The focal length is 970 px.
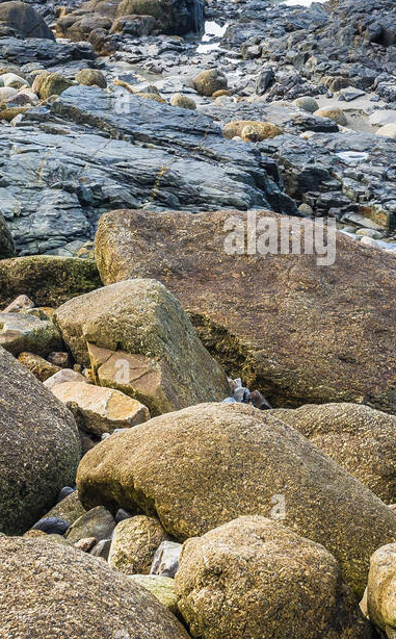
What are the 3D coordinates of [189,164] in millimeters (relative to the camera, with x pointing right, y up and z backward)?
(-76, 1481, -9298)

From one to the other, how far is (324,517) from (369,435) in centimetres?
138

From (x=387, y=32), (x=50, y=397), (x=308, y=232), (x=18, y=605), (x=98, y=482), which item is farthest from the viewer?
(x=387, y=32)

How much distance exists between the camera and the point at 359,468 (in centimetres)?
480

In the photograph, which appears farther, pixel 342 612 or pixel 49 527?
pixel 49 527

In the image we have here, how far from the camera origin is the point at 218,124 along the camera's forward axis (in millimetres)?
11143

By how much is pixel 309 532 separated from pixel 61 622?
3.82ft

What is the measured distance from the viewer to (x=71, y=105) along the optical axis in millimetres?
10735

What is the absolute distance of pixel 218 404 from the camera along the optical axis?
4107mm

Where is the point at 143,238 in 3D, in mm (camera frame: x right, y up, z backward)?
(-373, 566, -6833)

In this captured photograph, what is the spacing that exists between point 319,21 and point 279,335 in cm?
1370

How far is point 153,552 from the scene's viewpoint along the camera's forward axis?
3670 mm

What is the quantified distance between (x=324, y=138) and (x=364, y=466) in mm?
7770

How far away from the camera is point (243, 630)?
9.89 ft

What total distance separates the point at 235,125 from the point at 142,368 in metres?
7.44

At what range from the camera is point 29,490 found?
4219 mm

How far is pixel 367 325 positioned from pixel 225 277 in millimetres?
1029

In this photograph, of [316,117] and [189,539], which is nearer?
[189,539]

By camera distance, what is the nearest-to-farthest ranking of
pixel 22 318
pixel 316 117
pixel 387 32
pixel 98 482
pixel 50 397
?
pixel 98 482, pixel 50 397, pixel 22 318, pixel 316 117, pixel 387 32

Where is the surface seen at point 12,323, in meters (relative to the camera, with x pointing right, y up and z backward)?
(-1.08, -0.02, -5.85)

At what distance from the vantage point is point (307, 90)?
14.9 meters

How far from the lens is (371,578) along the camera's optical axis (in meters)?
3.26

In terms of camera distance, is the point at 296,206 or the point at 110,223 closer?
the point at 110,223
